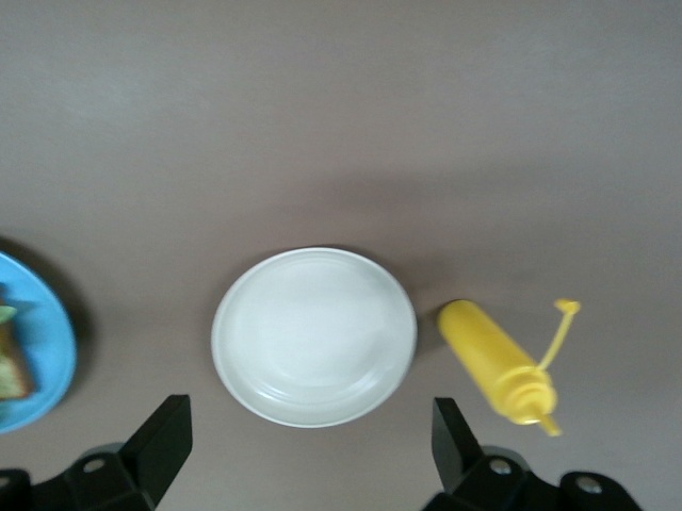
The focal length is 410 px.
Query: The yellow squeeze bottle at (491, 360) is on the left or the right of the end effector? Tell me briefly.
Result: Right, as far as I can tell.
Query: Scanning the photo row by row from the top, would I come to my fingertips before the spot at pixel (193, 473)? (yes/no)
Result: Yes.
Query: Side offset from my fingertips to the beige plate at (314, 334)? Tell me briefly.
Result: From here, 17mm left.
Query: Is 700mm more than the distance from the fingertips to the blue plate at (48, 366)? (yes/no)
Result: Yes
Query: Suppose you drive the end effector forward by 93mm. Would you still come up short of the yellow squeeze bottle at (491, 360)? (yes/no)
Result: Yes
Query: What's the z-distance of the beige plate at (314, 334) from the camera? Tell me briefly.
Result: It's 427mm away.
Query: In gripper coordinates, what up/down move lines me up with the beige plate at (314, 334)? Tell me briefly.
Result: Move the gripper 51mm down.
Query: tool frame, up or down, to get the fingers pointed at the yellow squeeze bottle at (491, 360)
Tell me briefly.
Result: It's down in the gripper's frame.
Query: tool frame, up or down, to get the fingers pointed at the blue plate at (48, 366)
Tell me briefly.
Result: You'd move down.
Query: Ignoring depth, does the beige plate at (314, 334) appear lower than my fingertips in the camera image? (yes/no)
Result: No.
